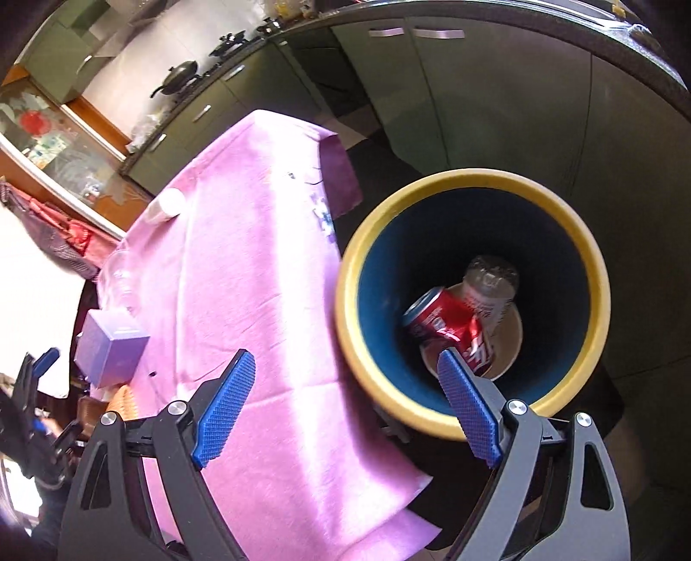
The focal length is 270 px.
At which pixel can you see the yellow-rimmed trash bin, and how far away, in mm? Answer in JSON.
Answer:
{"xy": [471, 181], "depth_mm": 216}

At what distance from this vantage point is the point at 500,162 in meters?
0.478

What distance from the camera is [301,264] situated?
8.41 inches

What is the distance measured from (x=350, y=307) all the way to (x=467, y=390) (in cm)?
14.1

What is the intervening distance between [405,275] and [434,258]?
0.129ft

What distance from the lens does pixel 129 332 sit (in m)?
0.233

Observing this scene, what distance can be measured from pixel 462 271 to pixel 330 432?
9.29 inches

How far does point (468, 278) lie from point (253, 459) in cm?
27.1

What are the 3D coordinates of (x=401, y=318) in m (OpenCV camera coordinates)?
(0.067, 0.038, 0.297)

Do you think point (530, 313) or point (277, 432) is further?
point (530, 313)

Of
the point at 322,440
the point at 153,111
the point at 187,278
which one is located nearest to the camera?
the point at 322,440

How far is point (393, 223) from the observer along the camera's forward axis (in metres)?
0.248

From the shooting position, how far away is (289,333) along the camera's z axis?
17.8 centimetres

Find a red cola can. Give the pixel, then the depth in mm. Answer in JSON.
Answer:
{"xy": [449, 324], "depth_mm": 262}

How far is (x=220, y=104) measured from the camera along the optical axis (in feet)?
4.041

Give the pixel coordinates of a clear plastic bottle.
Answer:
(492,281)

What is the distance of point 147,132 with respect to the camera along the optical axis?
1250 mm

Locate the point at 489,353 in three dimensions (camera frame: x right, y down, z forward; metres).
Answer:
(0.161, 0.076, 0.257)

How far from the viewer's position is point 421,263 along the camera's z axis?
29.2 cm

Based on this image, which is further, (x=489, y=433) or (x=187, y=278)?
(x=187, y=278)
